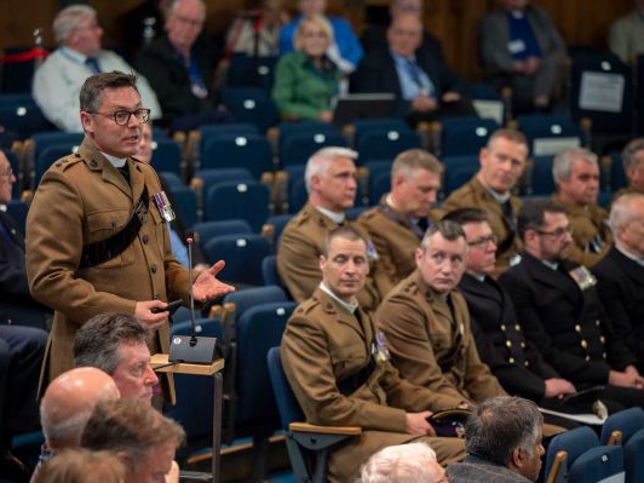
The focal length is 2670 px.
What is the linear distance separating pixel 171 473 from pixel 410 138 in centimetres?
922

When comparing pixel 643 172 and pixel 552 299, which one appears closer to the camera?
pixel 552 299

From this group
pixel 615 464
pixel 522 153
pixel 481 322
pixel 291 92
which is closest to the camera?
pixel 615 464

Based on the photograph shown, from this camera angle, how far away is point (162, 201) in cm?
746

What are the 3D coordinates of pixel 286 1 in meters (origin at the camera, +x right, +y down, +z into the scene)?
(-0.27, -1.78, 19.86)

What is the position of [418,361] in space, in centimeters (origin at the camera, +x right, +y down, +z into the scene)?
(36, 44, 991)

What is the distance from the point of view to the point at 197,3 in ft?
52.4

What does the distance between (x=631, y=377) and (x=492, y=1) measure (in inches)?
386

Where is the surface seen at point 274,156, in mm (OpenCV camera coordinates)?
(-270, -478, 15070)

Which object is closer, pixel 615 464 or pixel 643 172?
pixel 615 464

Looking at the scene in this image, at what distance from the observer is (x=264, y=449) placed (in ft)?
33.8

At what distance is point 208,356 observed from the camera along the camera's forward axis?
22.4 feet

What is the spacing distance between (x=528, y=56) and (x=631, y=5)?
3.31m

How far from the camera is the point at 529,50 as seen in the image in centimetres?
1913

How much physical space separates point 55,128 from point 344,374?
17.0ft

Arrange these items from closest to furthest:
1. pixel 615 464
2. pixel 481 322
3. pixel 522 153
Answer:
1. pixel 615 464
2. pixel 481 322
3. pixel 522 153

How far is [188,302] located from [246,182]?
18.6 ft

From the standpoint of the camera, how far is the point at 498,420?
7.22 m

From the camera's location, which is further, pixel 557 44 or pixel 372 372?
pixel 557 44

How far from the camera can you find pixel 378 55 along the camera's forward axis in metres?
17.4

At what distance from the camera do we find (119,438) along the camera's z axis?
5.29 meters

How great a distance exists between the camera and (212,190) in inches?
509

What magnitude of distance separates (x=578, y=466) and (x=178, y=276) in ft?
5.69
